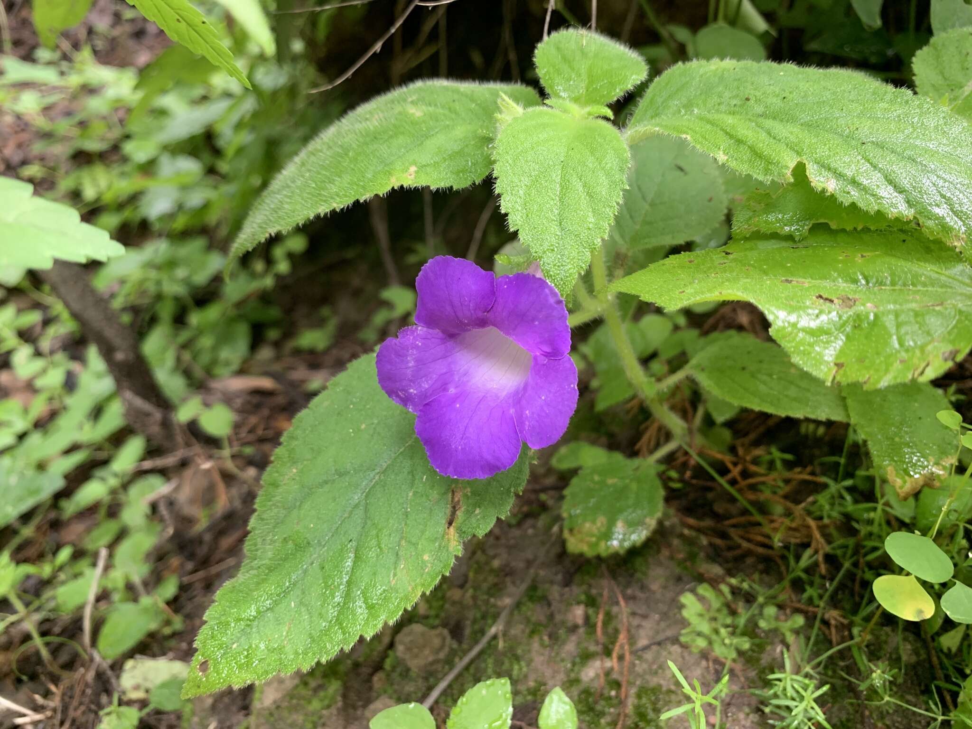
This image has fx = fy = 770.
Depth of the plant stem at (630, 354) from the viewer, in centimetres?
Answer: Around 17.7cm.
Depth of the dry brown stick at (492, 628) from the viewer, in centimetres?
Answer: Around 18.0cm.
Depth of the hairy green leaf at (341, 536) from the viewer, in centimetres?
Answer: Around 15.0cm.
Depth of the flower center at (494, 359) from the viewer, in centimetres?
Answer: Around 15.8cm.
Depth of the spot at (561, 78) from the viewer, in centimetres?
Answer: Around 15.6cm.
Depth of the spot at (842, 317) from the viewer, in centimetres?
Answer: Around 13.1cm.
